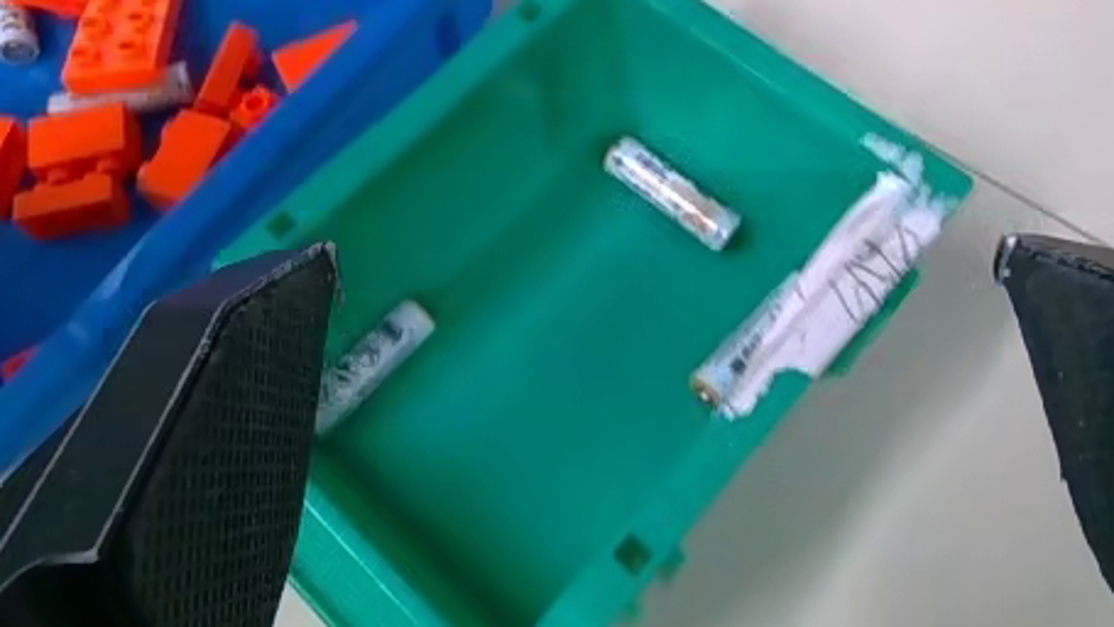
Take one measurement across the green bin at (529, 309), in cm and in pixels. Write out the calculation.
Actual span ≈ 11.7 cm
Edges: (350, 147), (724, 486)
Span in pixels = √((724 - 350)² + (486 - 147)²) = 505 px
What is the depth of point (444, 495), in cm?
25.5
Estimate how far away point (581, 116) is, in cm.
29.6
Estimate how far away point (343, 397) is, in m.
0.26
